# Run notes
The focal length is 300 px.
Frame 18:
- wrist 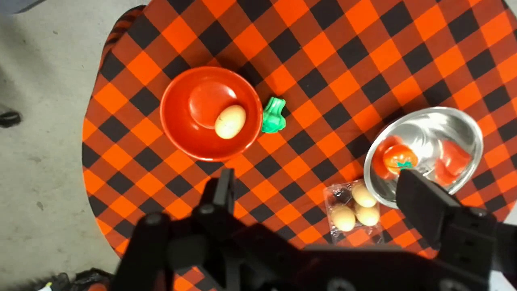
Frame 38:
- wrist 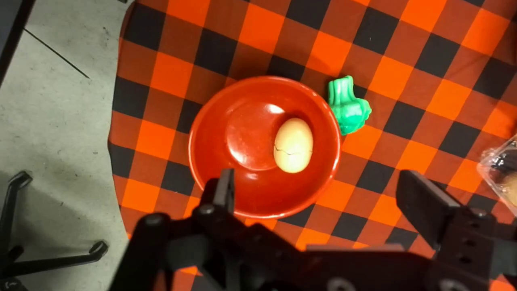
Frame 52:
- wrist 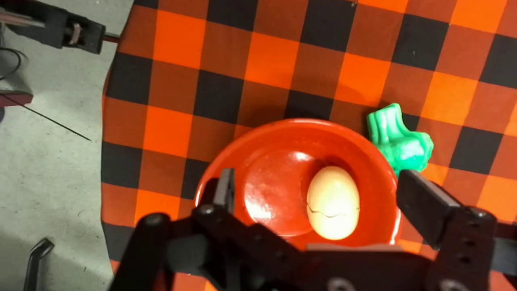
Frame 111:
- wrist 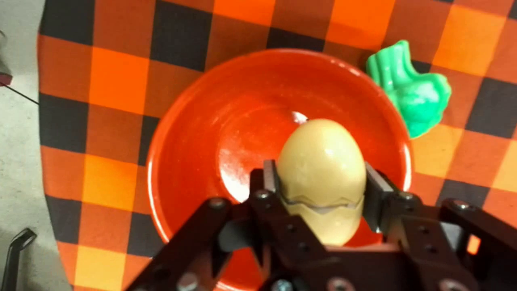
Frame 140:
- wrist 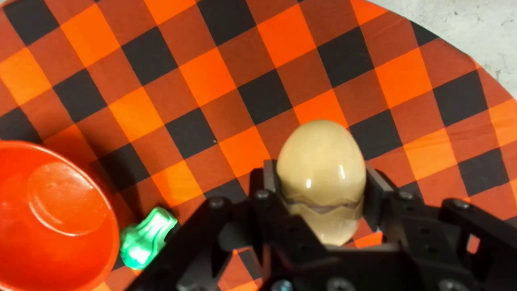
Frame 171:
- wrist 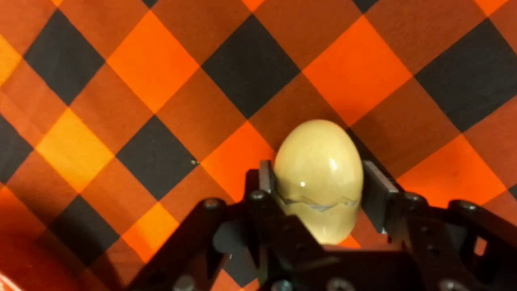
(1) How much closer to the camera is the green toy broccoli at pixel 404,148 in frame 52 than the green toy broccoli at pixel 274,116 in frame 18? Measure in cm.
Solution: 25.9
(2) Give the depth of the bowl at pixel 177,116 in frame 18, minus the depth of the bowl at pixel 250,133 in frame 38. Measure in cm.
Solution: 14.3
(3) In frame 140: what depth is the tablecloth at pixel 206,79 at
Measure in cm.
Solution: 28.3
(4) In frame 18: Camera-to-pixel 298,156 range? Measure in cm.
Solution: 57.3
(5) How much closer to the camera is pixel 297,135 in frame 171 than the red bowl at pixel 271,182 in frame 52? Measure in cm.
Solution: 13.6
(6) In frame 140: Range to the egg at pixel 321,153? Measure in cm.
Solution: 13.6
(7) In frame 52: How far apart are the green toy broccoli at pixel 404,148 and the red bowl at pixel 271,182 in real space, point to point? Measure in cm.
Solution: 11.9
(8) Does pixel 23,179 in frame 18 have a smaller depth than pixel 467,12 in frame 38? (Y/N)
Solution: N.
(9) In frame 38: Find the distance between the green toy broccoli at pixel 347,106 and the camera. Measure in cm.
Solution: 31.3
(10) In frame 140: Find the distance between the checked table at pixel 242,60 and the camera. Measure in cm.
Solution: 27.8
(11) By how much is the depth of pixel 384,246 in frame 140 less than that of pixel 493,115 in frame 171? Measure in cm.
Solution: 5.4
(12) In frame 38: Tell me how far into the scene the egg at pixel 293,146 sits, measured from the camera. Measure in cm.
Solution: 32.9
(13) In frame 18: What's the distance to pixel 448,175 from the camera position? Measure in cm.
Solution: 49.2
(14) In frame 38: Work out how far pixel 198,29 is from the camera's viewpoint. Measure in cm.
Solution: 32.4
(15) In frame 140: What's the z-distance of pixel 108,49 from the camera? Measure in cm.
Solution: 27.8
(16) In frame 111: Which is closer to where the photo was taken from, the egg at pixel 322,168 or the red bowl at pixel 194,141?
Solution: egg
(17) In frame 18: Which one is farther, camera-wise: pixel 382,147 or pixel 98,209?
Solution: pixel 98,209
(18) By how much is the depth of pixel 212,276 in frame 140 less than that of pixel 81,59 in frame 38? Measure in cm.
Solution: 91.3
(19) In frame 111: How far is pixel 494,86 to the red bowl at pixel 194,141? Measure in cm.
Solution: 22.6
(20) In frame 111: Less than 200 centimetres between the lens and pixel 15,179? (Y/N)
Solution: Y.
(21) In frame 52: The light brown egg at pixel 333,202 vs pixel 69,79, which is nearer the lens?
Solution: light brown egg at pixel 333,202
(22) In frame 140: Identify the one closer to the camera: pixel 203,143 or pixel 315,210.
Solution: pixel 315,210
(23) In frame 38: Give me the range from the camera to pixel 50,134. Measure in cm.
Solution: 109.9
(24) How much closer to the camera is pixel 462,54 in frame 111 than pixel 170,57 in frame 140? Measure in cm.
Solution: 6.2
